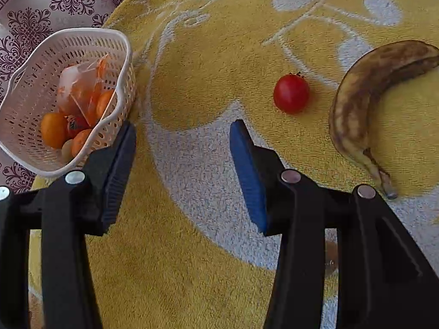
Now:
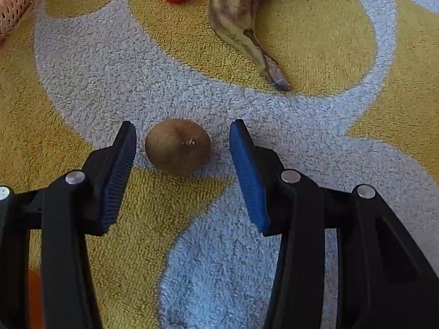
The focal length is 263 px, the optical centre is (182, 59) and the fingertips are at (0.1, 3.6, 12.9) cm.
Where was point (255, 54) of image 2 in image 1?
[373, 172]
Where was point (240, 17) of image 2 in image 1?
[360, 138]
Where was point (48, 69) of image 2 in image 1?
[180, 190]
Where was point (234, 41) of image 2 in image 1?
[355, 161]
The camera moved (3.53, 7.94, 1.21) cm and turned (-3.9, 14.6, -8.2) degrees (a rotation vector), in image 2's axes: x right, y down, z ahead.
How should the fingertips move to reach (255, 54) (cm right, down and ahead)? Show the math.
Match in image 1: (373, 172)
Lens distortion: too large to triangulate
Depth by eye ≈ 14.1 cm
Right of the camera = (x − centre x) × depth ÷ focal length = (255 − 182) × 14.1 ÷ 263 = 3.9 cm
Down from the camera = (y − centre y) × depth ÷ focal length = (54 − 59) × 14.1 ÷ 263 = -0.3 cm
Offset = (right, down, depth) − fingertips = (3.9, -0.3, 14.1) − (0.1, 3.6, 12.9) = (3.8, -3.9, 1.2) cm
Between the fingers? no
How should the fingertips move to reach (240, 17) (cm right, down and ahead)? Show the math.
Match in image 1: (360, 138)
Lens distortion: too large to triangulate
Depth by eye ≈ 15.0 cm
Right of the camera = (x − centre x) × depth ÷ focal length = (240 − 182) × 15.0 ÷ 263 = 3.3 cm
Down from the camera = (y − centre y) × depth ÷ focal length = (17 − 59) × 15.0 ÷ 263 = -2.4 cm
Offset = (right, down, depth) − fingertips = (3.3, -2.4, 15.0) − (0.1, 3.6, 12.9) = (3.2, -6.0, 2.1) cm
Between the fingers? no
